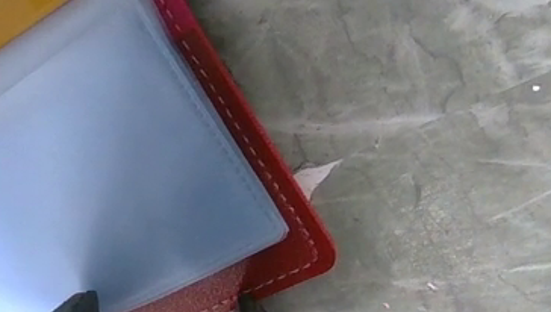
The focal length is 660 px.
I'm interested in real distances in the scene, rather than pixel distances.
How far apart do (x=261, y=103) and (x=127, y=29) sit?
29 mm

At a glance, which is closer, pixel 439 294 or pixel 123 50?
pixel 123 50

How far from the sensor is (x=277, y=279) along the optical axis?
143 millimetres

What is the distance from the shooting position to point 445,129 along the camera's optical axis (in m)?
0.130

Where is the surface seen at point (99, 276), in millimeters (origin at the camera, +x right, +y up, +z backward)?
(-39, -27, -140)

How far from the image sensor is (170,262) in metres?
0.137

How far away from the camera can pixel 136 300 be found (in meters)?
0.141

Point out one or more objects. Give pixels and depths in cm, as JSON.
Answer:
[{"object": "card holder", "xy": [291, 238], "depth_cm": 13.8}]

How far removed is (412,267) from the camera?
142 mm

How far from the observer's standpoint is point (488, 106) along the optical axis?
12.8 cm

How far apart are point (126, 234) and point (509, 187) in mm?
77

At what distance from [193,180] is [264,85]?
0.076 feet

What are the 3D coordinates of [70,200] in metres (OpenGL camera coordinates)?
(-0.043, -0.009, -0.134)

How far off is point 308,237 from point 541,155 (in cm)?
4.7

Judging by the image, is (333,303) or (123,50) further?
(333,303)

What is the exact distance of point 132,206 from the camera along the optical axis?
133 millimetres

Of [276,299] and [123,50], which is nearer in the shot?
[123,50]

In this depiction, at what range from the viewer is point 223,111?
0.424ft
